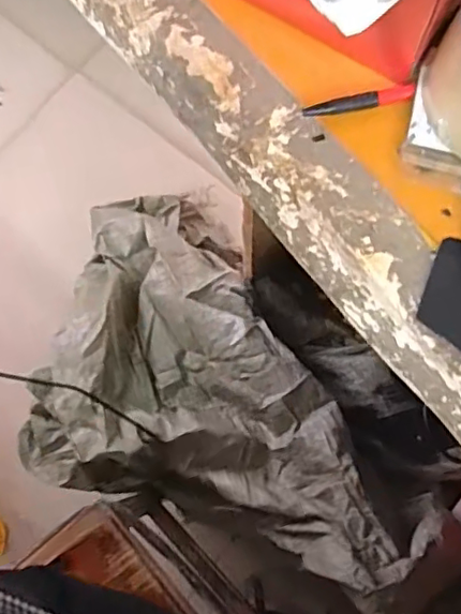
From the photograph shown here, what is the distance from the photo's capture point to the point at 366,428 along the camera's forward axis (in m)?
0.821

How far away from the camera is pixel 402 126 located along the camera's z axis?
391 mm

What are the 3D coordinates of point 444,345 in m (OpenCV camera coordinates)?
(0.128, 0.024, 0.362)

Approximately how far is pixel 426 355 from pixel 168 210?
0.724 meters

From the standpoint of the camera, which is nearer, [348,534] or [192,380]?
[348,534]

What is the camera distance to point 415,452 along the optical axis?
79.8 cm

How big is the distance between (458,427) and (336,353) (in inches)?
19.05

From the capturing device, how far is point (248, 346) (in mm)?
780

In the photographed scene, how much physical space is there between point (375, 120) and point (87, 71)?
100.2 centimetres

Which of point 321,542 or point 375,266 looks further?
point 321,542

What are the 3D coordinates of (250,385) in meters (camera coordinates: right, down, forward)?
(0.027, 0.100, 0.778)

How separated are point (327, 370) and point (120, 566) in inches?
17.91

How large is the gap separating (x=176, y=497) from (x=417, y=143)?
60.0 centimetres

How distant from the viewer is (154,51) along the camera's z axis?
0.433 m

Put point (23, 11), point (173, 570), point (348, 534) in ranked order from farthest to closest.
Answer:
point (23, 11)
point (348, 534)
point (173, 570)

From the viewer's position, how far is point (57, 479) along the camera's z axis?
2.729 ft

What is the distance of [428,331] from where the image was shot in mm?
366

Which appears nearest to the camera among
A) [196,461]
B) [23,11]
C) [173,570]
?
[173,570]

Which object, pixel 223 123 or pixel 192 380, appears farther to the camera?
pixel 192 380

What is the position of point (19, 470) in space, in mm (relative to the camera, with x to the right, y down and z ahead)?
(-380, 301, 1143)

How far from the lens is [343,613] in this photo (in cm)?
94.4

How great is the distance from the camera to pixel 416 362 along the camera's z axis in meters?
0.378

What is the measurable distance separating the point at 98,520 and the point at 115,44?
0.355 meters
